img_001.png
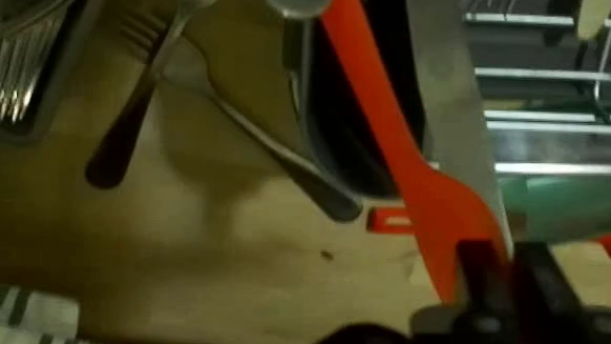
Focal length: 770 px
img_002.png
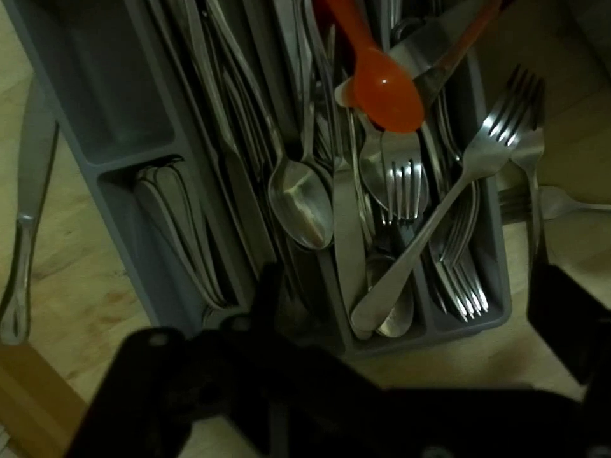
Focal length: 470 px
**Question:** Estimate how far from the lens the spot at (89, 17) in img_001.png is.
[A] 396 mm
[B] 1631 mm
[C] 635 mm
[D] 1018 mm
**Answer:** A

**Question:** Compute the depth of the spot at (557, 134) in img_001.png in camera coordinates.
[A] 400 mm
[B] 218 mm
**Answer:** A

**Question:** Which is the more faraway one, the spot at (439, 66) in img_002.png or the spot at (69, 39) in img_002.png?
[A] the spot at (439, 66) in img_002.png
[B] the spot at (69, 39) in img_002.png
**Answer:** B

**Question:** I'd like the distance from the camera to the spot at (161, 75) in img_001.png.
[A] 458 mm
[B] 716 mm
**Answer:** A

